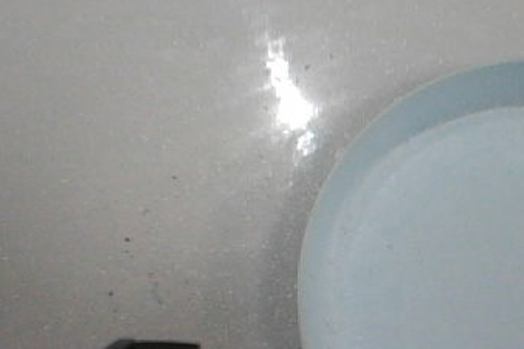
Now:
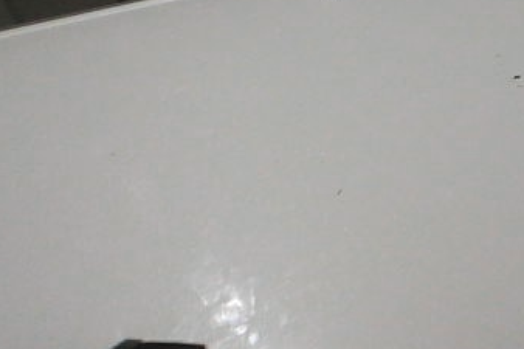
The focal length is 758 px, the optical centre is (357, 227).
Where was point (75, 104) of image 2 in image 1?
out of view
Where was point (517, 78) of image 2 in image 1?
out of view
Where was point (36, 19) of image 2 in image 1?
out of view
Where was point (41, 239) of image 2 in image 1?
out of view
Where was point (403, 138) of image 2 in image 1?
out of view
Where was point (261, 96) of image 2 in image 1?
out of view
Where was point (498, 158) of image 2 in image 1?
out of view
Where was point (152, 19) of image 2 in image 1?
out of view
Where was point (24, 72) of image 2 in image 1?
out of view
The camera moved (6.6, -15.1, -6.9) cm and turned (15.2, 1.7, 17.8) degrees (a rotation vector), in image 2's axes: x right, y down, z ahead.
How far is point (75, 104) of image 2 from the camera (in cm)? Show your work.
Match in image 1: out of view, so can't triangulate
Depth ≈ 59.8 cm
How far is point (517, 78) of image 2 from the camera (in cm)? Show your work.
Match in image 1: out of view, so can't triangulate
Depth ≈ 57.6 cm
